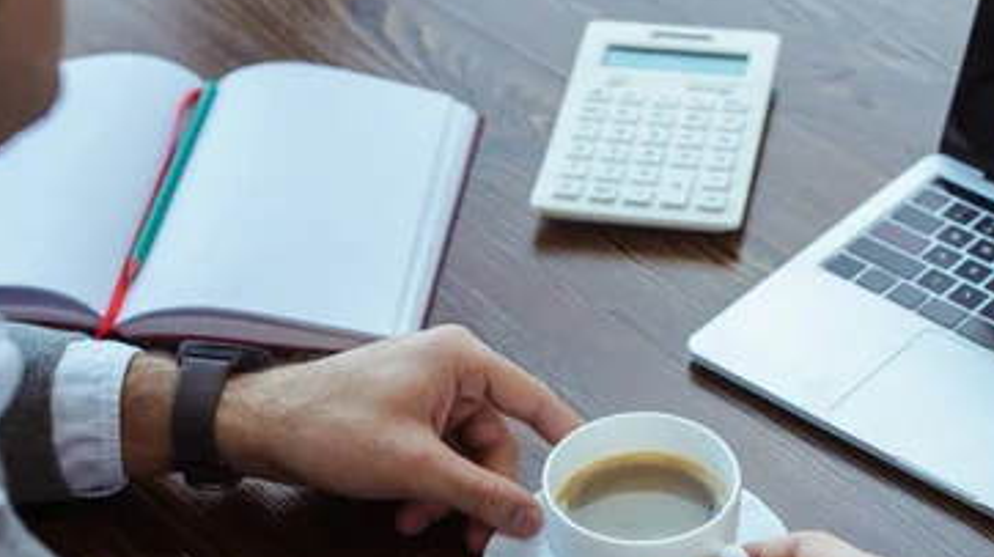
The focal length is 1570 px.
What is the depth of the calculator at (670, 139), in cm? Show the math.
Edge pixels: (530, 206), (778, 35)
Physical size ≈ 23.1 cm
Size in the image = √((778 - 530)² + (206 - 35)²) = 301 px
Depth = focal length · physical size / size in the image = 1570 · 23.1 / 301 = 120.5 cm
